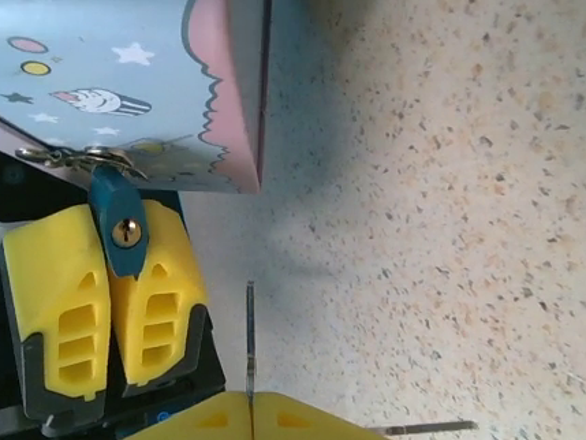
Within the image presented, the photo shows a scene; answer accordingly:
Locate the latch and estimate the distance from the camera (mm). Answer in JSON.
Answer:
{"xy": [93, 156], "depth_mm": 145}

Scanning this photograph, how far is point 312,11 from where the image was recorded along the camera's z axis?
23.1 cm

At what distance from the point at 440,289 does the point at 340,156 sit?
0.08m

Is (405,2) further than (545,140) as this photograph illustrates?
Yes

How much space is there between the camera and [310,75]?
24.7 cm

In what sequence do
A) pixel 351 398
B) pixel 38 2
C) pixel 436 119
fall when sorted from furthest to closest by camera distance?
pixel 351 398
pixel 436 119
pixel 38 2

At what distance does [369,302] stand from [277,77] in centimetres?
12.7

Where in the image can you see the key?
(250, 340)

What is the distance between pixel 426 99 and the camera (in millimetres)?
171

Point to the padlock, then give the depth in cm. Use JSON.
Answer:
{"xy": [124, 224], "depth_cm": 13.7}

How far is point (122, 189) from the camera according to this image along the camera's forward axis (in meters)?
0.14

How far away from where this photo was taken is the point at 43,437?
0.613 feet

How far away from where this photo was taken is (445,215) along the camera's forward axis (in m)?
0.17

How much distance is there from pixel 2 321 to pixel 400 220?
15.3 centimetres

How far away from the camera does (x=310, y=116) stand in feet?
0.84

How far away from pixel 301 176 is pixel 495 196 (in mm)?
143

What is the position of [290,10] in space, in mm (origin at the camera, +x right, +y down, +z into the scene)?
(-2, -99, 252)

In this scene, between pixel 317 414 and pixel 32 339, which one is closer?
pixel 317 414

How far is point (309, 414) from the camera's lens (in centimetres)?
8.1

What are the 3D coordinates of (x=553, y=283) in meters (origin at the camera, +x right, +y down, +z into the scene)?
(0.065, 0.016, 0.140)
